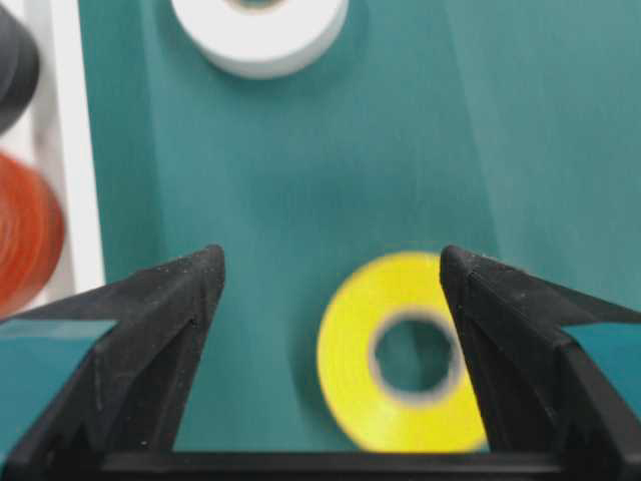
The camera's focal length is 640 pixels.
The point at x=581, y=439 is less than 50 mm from camera, true? (yes/no) No
Compute the depth of the point at x=278, y=137 in camera coordinates. (Unit: millimetres) The point at x=278, y=137 sits about 276 mm away.
What's the depth of the point at x=375, y=16 in this frame, in millimetres? 281 mm or so.
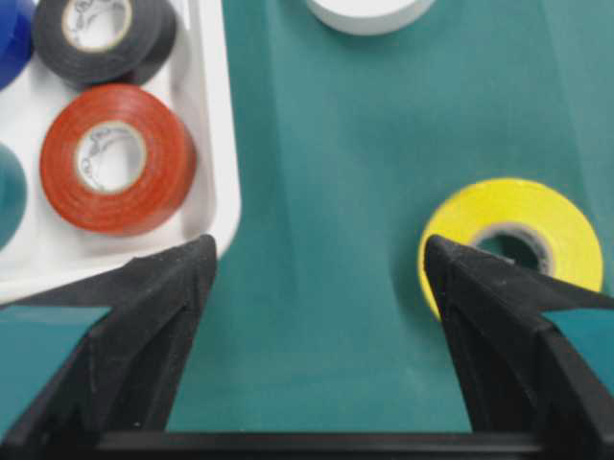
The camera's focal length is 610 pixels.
The point at x=161, y=384 is less than 60 mm from camera, true? (yes/no) No
Compute the depth of the point at x=513, y=179 in camera coordinates. (Unit: millimetres) The point at x=513, y=179 sits about 263 mm away.
What's the depth of the point at x=362, y=356 in this frame, in millimetres? 278 mm or so.
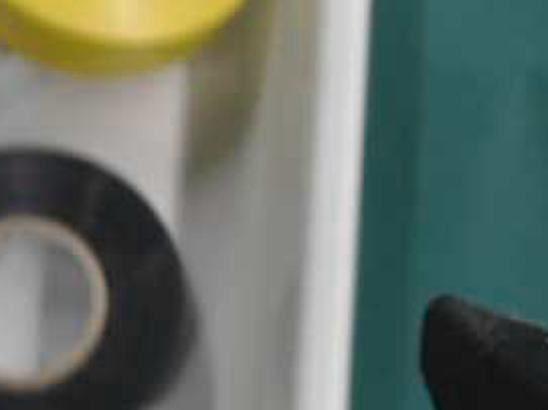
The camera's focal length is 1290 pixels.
The point at x=110, y=249 is less than 600 mm from camera, true? (yes/no) Yes
Compute the depth of the point at x=451, y=217 in camera coordinates. (Unit: millimetres) The point at x=451, y=217 sits about 294 mm away.
What's the depth of the point at x=407, y=394 in this frame, in millimetres? 284 mm or so.
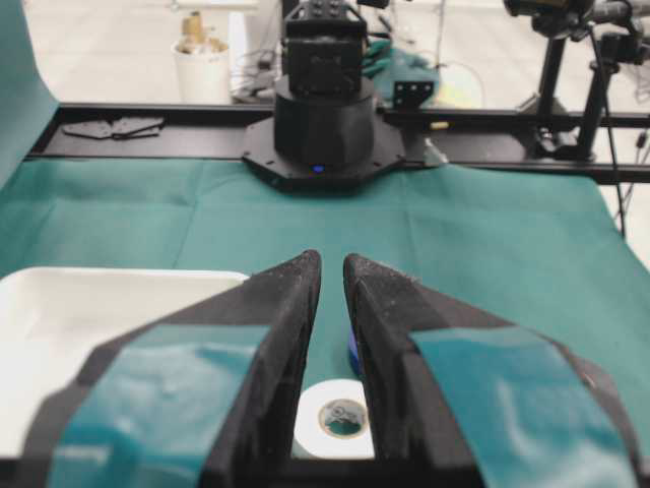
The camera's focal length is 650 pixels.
The point at x=324, y=163 is less than 2000 mm from camera, true? (yes/no) Yes
Compute the depth of the point at x=510, y=94 in camera coordinates. (Unit: millimetres) The point at x=510, y=94 sits about 2951 mm away.
What's the depth of the point at x=587, y=179 in this frame, in millimetres? 827 mm or so.
